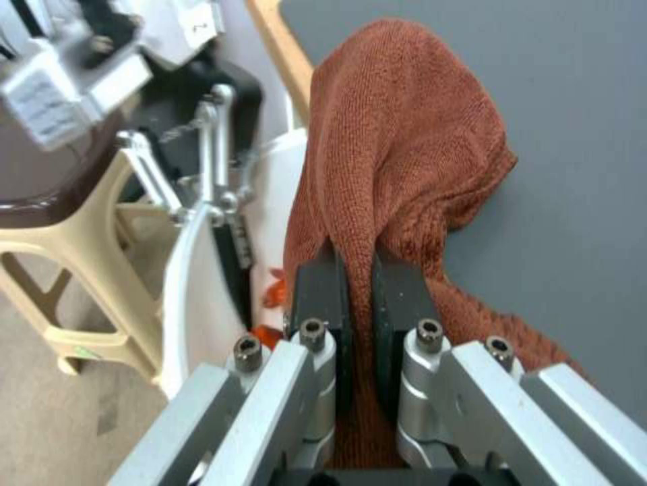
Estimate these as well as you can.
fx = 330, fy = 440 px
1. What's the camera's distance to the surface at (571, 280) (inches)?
6.3 inches.
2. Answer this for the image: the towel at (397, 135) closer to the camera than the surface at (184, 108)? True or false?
True.
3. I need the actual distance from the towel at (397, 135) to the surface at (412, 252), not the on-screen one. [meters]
0.038 meters.
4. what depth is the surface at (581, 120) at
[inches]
8.4 inches.
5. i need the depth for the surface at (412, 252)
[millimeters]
140 millimeters.
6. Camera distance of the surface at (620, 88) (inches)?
8.8 inches.
